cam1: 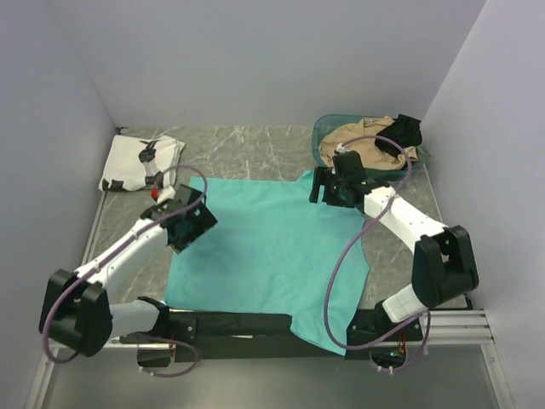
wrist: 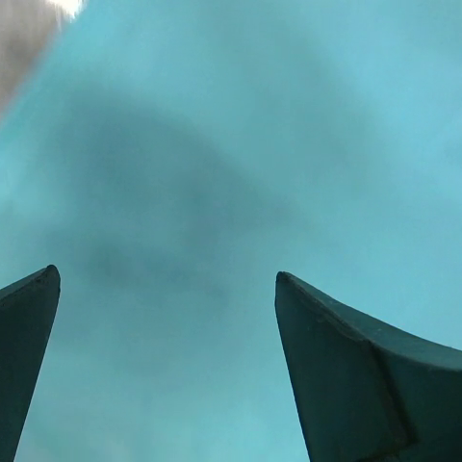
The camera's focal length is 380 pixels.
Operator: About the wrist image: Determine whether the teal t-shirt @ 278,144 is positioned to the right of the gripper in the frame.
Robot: Yes
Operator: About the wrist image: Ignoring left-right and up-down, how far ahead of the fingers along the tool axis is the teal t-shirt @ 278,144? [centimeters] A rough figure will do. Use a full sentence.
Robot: Looking down the gripper's axis, the fingertips are behind the teal t-shirt @ 278,144 by 9 cm.
